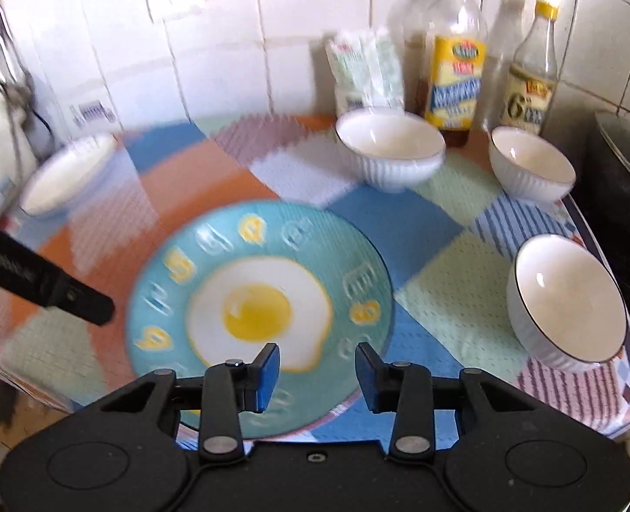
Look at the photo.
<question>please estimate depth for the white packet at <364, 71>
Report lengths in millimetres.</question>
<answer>~369 mm</answer>
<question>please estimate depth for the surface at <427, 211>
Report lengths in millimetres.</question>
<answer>~323 mm</answer>
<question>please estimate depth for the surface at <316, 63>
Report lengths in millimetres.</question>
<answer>~408 mm</answer>
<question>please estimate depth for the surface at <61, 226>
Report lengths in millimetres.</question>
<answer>~350 mm</answer>
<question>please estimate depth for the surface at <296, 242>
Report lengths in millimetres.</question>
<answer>~274 mm</answer>
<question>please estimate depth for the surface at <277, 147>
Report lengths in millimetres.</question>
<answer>~415 mm</answer>
